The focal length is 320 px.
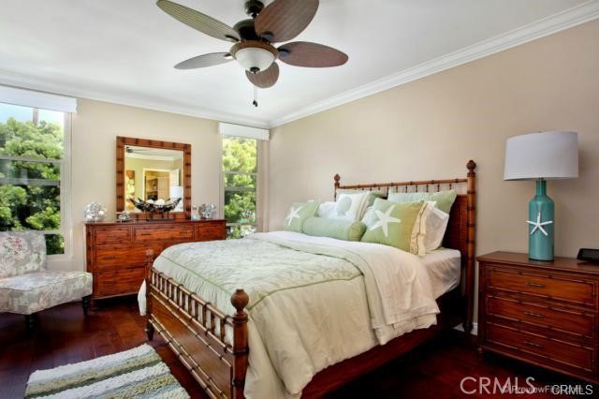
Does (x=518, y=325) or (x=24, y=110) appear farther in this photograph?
(x=24, y=110)

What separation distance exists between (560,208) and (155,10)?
10.6 ft

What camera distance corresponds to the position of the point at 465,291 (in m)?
2.77

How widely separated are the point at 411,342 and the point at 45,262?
371 centimetres

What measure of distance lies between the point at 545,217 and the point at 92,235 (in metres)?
4.17

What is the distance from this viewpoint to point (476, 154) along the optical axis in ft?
9.13

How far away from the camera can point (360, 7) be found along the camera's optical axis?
2.18 meters

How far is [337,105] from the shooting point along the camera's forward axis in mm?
4141

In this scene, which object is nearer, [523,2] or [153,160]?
[523,2]

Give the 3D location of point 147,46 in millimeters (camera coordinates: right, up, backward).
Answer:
(-1301, 1309, -2725)

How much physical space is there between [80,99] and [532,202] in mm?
4695

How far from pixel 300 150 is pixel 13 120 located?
3402 millimetres

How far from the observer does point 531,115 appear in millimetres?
2477

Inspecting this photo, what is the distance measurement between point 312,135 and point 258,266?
117 inches

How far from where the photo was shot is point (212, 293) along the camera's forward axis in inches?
67.4

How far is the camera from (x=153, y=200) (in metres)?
4.23

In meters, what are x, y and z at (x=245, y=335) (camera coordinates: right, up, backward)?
(-0.24, -0.60, -1.39)

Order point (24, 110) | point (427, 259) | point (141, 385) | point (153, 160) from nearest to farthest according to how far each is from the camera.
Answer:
point (141, 385) → point (427, 259) → point (24, 110) → point (153, 160)

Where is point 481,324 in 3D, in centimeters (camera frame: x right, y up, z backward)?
(134, -92, -234)

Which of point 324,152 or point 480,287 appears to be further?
point 324,152

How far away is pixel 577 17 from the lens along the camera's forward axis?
2242mm

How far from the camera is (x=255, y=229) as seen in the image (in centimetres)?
532

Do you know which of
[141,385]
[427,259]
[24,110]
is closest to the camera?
[141,385]
